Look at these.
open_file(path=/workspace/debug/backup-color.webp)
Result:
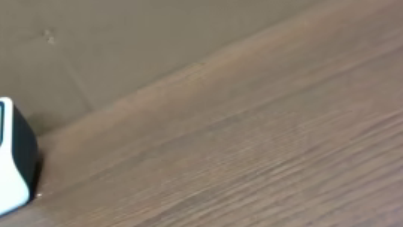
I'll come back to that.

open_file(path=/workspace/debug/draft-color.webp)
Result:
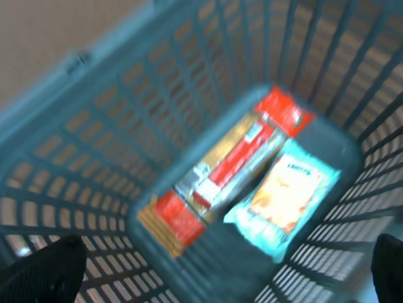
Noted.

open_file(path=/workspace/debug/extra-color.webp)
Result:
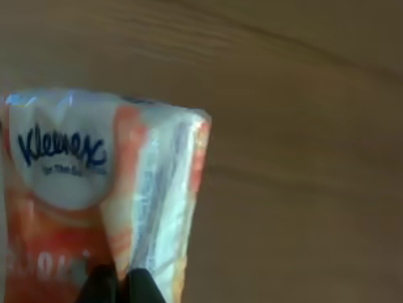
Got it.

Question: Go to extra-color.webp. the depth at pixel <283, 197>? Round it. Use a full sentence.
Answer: The range from the camera to pixel <283, 197> is 47 cm.

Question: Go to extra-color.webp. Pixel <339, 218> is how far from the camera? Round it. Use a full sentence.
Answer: The z-distance from the camera to pixel <339, 218> is 51 cm.

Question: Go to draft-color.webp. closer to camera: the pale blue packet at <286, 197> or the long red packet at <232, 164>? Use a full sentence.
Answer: When the pale blue packet at <286, 197> and the long red packet at <232, 164> are compared by distance to the camera, the closer is the pale blue packet.

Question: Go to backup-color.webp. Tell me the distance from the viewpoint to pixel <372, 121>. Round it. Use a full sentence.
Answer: Seen from the camera, pixel <372, 121> lies at a depth of 40 cm.

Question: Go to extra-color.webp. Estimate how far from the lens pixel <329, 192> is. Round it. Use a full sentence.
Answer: The estimated depth of pixel <329, 192> from the camera is 51 cm.

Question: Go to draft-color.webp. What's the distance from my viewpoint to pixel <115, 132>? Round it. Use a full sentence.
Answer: Seen from the camera, pixel <115, 132> lies at a depth of 33 cm.

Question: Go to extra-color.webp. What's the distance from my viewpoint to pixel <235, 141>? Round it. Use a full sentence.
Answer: Along the camera's viewing axis, pixel <235, 141> is 44 cm out.

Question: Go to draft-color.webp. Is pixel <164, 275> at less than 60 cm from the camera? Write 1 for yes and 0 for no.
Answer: 1

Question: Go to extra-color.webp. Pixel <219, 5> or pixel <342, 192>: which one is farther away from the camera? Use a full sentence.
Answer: Depth comparison of pixel <219, 5> and pixel <342, 192>: the farther is pixel <342, 192>.

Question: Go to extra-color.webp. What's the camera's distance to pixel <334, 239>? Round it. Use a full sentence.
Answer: The distance from the camera to pixel <334, 239> is 50 cm.

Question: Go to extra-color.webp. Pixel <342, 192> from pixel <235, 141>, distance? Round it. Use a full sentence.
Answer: The straight-line distance between pixel <342, 192> and pixel <235, 141> is 16 cm.

